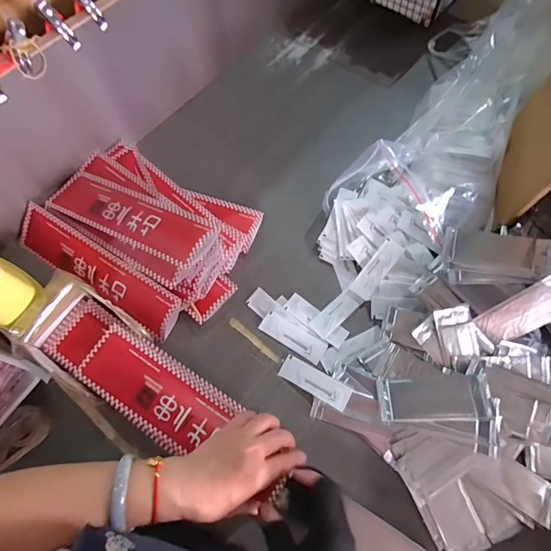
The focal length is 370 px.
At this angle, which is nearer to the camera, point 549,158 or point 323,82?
point 549,158

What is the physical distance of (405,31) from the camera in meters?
0.710

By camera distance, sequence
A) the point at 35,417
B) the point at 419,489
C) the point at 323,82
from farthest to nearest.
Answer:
the point at 35,417 → the point at 323,82 → the point at 419,489

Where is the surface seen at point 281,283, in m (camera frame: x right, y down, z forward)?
(0.009, 0.012, 0.533)

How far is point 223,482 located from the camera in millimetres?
347

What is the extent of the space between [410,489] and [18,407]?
3.573 ft

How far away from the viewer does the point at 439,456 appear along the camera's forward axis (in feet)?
1.383

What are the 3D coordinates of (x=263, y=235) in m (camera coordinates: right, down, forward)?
(-0.019, -0.061, 0.566)

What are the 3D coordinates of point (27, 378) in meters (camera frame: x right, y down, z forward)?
(-0.725, 0.302, 1.081)

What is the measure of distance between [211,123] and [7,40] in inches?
12.07

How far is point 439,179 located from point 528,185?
118 millimetres

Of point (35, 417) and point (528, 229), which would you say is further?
point (35, 417)

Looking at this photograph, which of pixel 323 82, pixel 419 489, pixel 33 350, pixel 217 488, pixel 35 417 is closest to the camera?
pixel 217 488

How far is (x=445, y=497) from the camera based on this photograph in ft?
1.379

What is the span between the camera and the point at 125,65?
52.7 centimetres

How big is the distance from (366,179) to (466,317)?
0.261 meters

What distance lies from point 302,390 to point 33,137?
48.7cm

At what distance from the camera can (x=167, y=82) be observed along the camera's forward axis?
1.940ft

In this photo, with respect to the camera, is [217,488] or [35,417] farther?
[35,417]

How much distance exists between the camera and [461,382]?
1.457ft

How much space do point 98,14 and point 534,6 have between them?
0.544 meters

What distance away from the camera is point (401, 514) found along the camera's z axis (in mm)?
428

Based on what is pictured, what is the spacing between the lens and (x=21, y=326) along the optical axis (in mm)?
460
